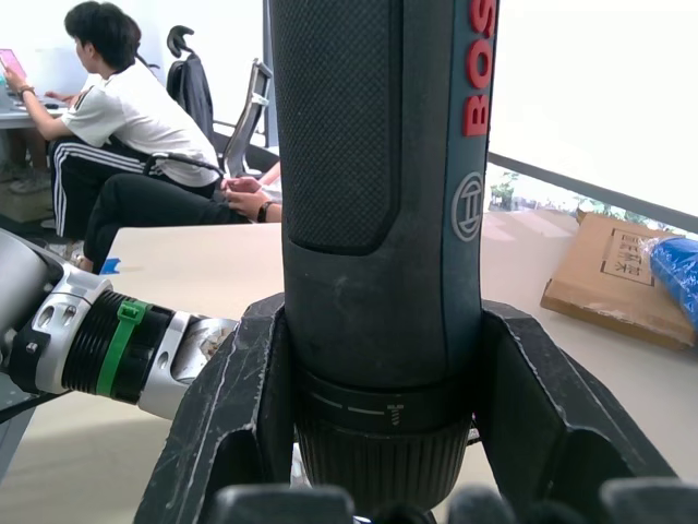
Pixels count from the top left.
**Am I right that the point at (35, 461) is closer to the camera than the point at (296, 418), or not? (yes/no)**
No.

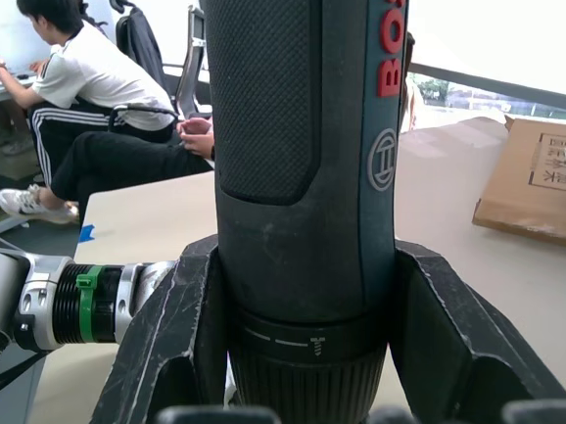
**Am I right that the point at (172, 291) is closer to the camera than the point at (366, 398), or not? (yes/no)**
Yes.

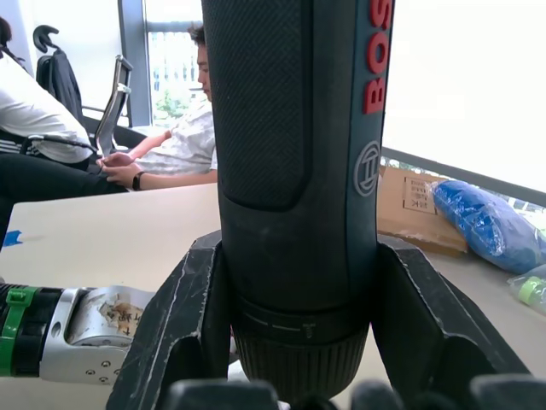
**Am I right that the point at (21, 248) is closer to the camera than the point at (117, 177), or not? (yes/no)**
Yes.

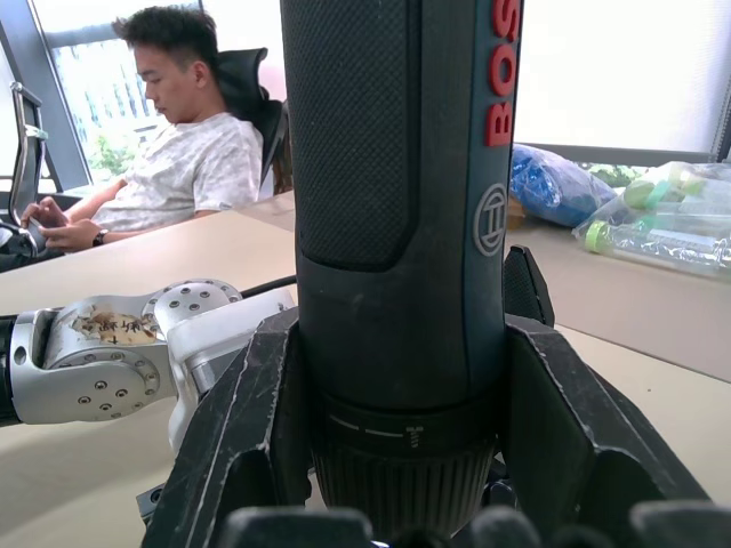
**Am I right that the point at (503, 134) is closer to the camera than the point at (685, 148), or not? (yes/no)**
Yes.

